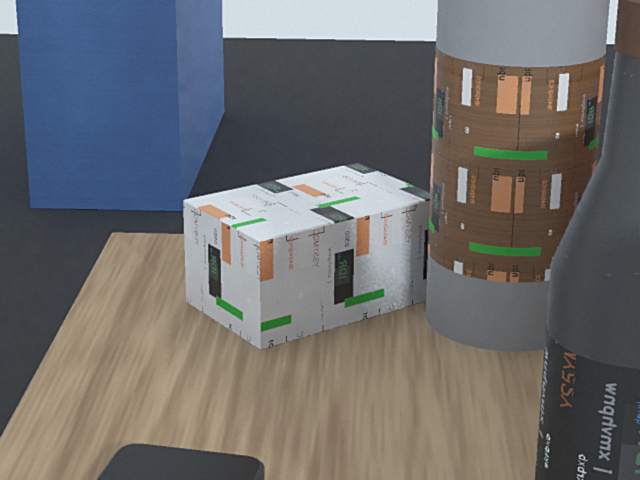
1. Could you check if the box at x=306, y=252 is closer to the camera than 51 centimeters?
Nope.
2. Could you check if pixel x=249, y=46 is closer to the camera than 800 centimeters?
Yep.
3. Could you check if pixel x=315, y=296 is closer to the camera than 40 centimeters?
Nope.
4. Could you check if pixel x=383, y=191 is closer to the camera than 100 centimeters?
Yep.
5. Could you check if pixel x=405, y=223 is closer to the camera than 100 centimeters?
Yep.
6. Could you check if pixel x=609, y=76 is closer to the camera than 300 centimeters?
Nope.
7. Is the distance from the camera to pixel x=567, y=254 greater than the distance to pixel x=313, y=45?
Nope.
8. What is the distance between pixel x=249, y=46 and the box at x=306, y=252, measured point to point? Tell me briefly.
That's roughly 418.0 centimeters.
